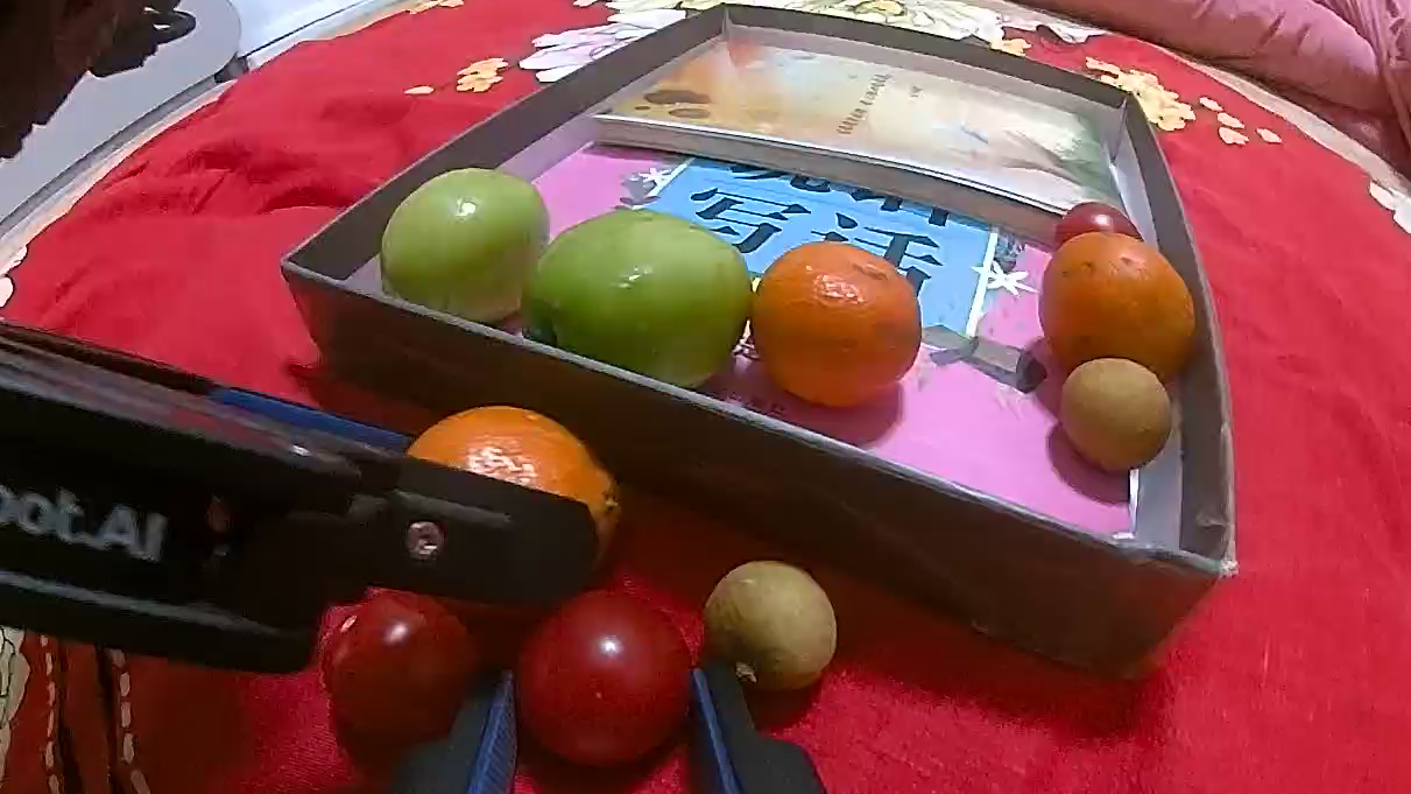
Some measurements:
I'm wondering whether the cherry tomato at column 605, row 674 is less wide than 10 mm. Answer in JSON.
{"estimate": false}
